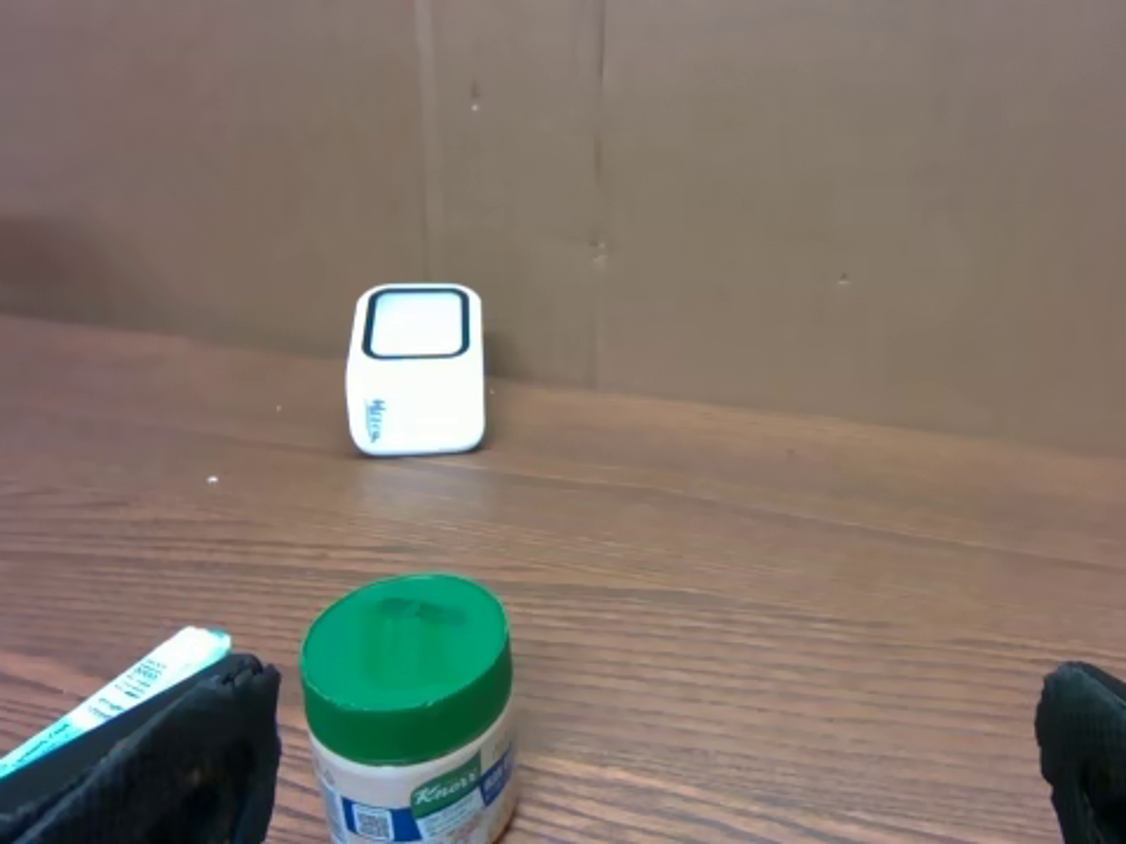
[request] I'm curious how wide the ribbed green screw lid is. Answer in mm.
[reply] 62
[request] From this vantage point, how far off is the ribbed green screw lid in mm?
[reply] 247
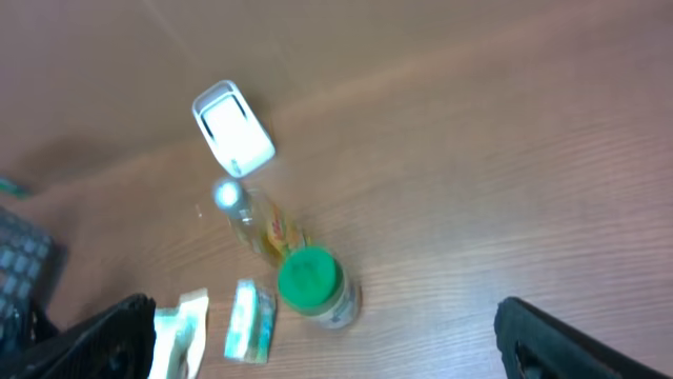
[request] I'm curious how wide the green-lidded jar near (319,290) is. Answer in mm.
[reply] 61
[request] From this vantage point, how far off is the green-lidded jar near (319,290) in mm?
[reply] 331
